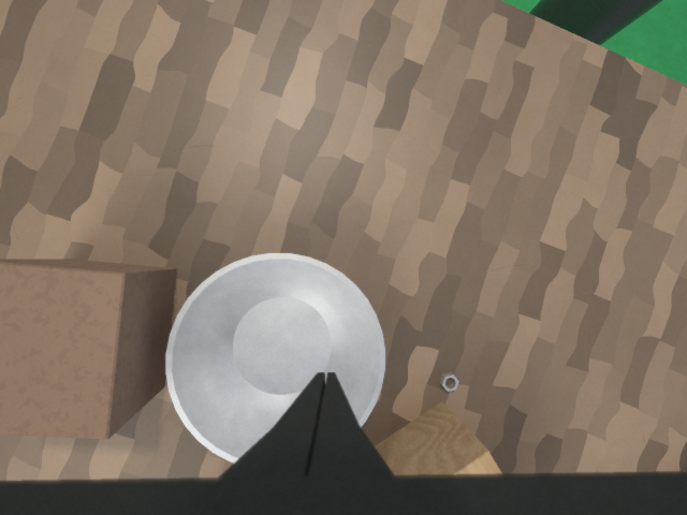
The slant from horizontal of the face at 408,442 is 90°.
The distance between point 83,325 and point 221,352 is 0.077 meters.
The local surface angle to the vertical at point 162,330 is 0°.
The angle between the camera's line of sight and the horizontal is 84°.
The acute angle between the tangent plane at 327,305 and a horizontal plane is 42°.
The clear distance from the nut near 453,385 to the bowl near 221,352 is 0.054 meters.
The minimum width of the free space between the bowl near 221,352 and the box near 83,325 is 0.011 meters.
